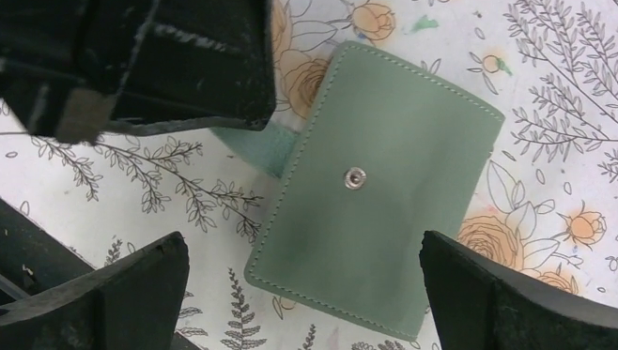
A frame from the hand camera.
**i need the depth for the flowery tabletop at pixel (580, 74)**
Depth: 7.6 in.

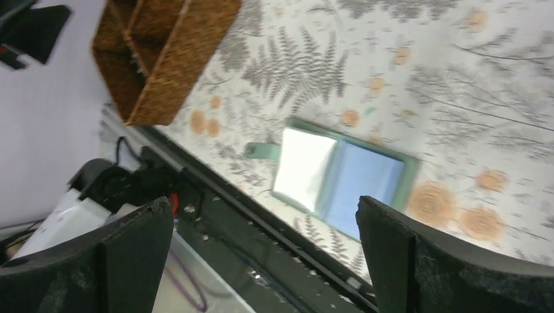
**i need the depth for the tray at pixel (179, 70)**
Depth: 18.2 in.

